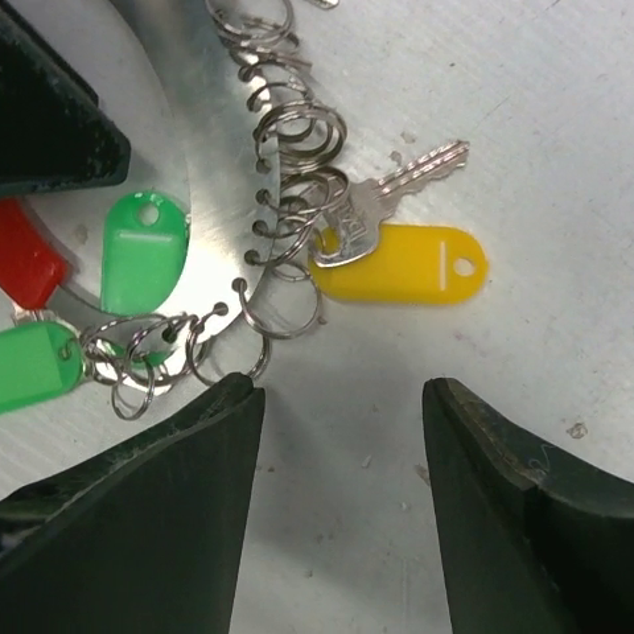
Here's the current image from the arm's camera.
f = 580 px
Would an arrow drawn from the gripper pointing away from the red segment aim to the left or right?
right
If this image were projected onto a thin translucent screen, which side of the yellow-tagged key at 427,263 would the green-tagged key at 7,370 seem to be on, left or right, to someone standing beside the projector?
left
If someone behind the camera can't find the yellow-tagged key at 427,263, should I say check to the left or right of the green-tagged key at 7,370?
right
If the gripper slid straight sideways into the red segment, which side of the red segment, as the camera sees it, would take the hit, left or right?
right
